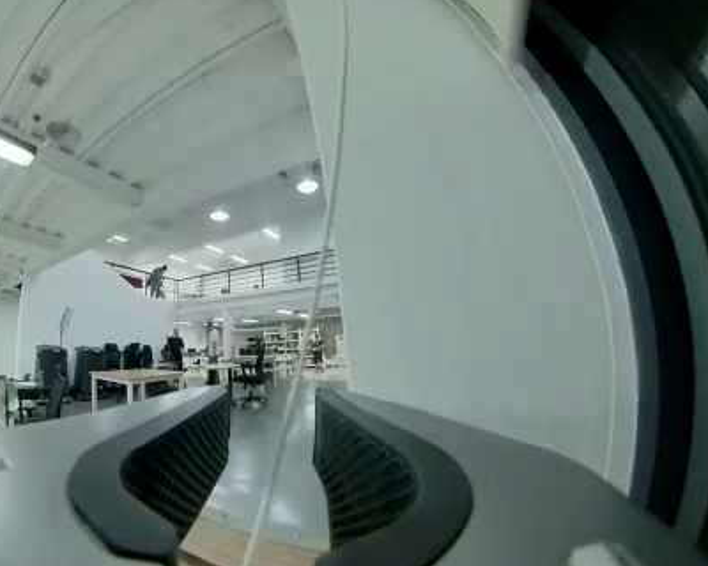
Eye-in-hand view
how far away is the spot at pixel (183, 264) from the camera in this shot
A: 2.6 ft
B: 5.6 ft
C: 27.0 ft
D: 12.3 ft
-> D
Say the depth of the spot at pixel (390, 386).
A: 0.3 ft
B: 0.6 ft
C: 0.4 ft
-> B
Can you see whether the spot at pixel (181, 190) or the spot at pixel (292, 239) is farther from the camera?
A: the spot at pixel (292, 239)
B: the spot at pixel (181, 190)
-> A
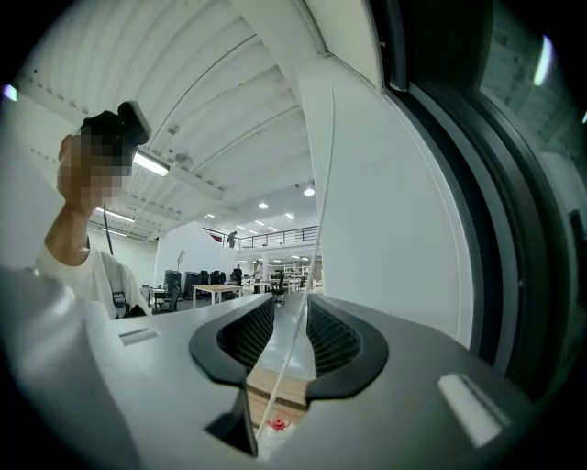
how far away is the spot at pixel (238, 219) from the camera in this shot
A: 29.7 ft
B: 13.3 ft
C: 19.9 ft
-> B
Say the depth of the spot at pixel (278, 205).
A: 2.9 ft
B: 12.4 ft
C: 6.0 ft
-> B
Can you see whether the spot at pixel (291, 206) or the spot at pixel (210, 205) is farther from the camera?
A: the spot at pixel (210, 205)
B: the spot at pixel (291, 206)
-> B
